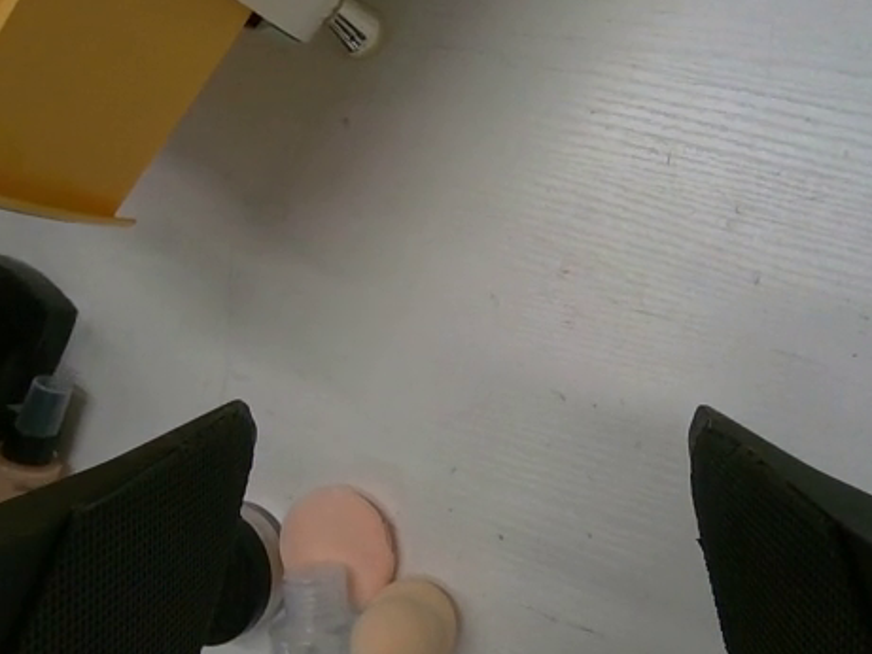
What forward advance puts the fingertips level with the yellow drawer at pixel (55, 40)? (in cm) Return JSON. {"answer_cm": 10.8}
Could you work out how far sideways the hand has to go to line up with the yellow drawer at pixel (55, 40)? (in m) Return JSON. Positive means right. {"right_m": -0.116}
